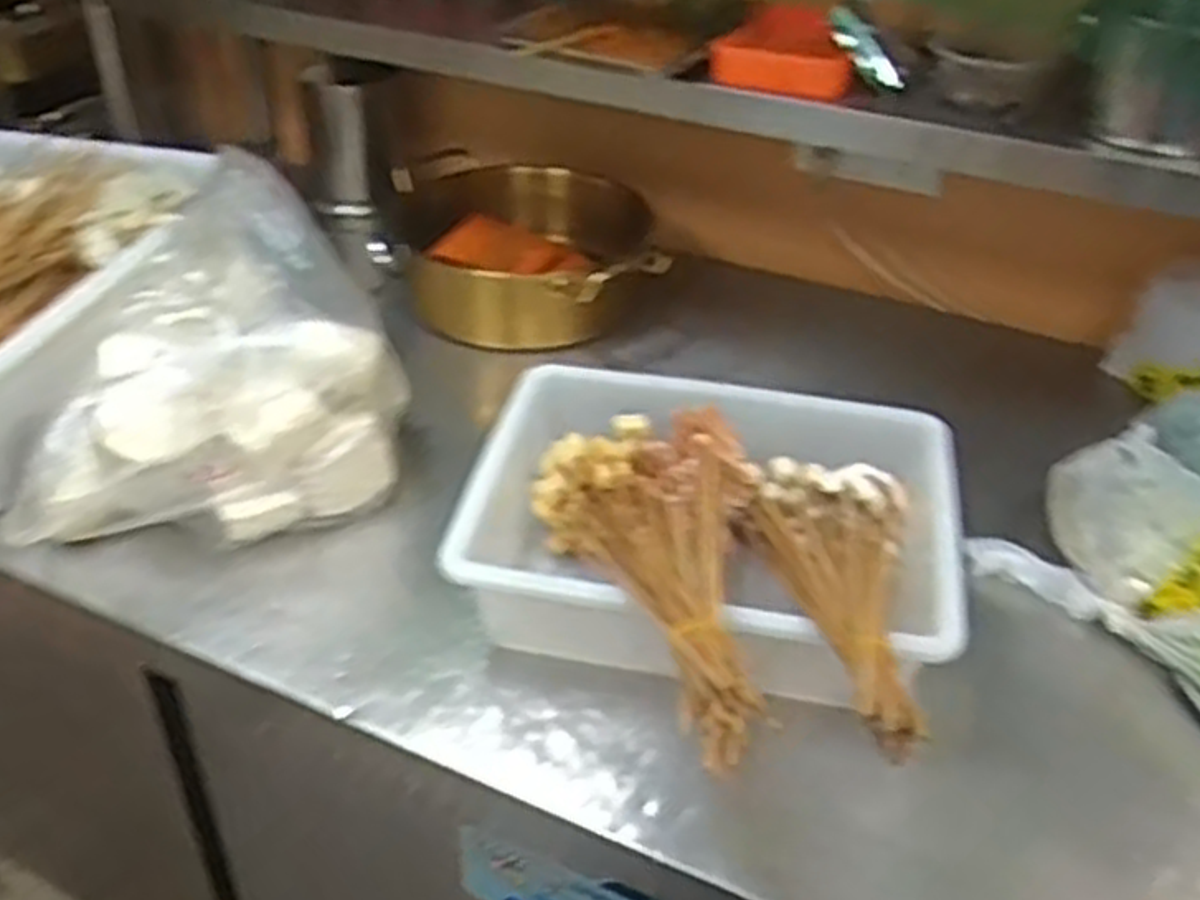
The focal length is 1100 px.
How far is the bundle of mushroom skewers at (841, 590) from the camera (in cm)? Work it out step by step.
Edge pixels: (749, 469), (925, 730)
Actual span: about 20.9 cm
Apparent span = sqrt((925 - 749)^2 + (730 - 469)^2) = 315 px
Distance = focal length * actual span / apparent span = 1100 * 20.9 / 315 = 73.0 cm
